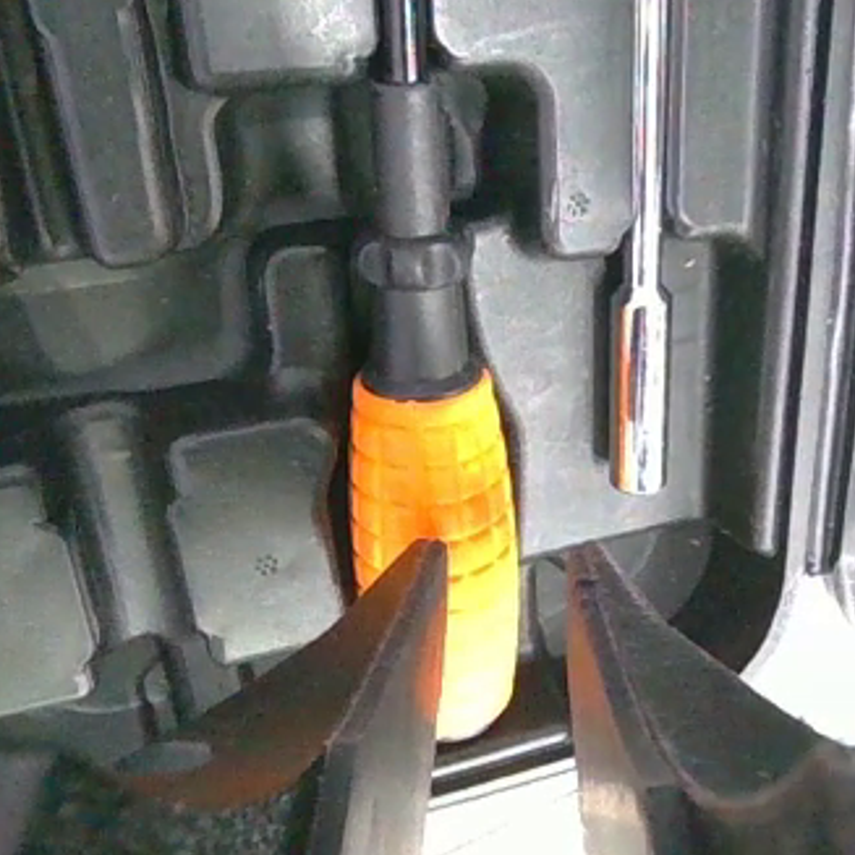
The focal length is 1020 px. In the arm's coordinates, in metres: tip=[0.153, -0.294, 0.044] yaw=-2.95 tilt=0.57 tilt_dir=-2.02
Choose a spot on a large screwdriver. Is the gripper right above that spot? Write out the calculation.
Large screwdriver: at (430, 453)
Spot straight below the gripper: (494, 552)
Gap right in the picture ≈ -0.009 m
Gap up in the picture ≈ 0.018 m
Picture right, in the arm's axes = (cos(yaw), sin(yaw)) = (cos(-2.95), sin(-2.95)) = (-0.982, -0.190)
Picture up, in the arm's axes = (-sin(yaw), cos(yaw)) = (0.190, -0.982)
Move = gap right × picture right + gap up × picture up = -0.009 × (-0.982, -0.190) + 0.018 × (0.190, -0.982) = (0.012, -0.016) m
Target = tip + move = (0.153, -0.294) + (0.012, -0.016) = (0.165, -0.310) m
Length of the move = √(0.012² + (-0.016)²) = 0.02000 m
Lined up (within 0.02 m)? 0.02000 ≥ 0.02, so no
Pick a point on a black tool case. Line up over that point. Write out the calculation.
Black tool case: at (30, 48)
Spot straight below the gripper: (494, 552)
Gap right in the picture ≈ -0.051 m
Gap up in the picture ≈ 0.071 m
Picture right, in the arm's axes = (cos(yaw), sin(yaw)) = (cos(-2.95), sin(-2.95)) = (-0.982, -0.190)
Picture up, in the arm's axes = (-sin(yaw), cos(yaw)) = (0.190, -0.982)
Move = gap right × picture right + gap up × picture up = -0.051 × (-0.982, -0.190) + 0.071 × (0.190, -0.982) = (0.064, -0.060) m
Target = tip + move = (0.153, -0.294) + (0.064, -0.060) = (0.217, -0.354) m
Length of the move = √(0.064² + (-0.060)²) = 0.088 m
Already lined up (within 0.02 m)? 0.088 ≥ 0.02, so no
